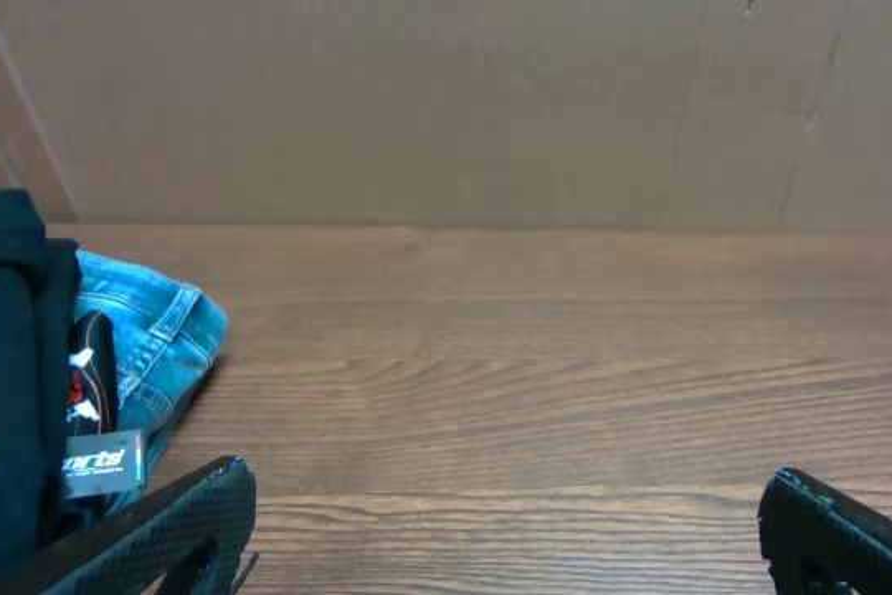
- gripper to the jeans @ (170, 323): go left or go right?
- left
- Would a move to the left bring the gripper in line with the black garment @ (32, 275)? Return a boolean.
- true
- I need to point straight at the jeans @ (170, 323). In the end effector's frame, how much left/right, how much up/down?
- left by 20.9 centimeters, down by 8.5 centimeters
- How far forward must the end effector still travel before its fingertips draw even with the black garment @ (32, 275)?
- 16.1 centimeters
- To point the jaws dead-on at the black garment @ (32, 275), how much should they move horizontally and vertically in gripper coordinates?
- left by 22.9 centimeters, down by 2.9 centimeters
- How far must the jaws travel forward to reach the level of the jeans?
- 21.5 centimeters
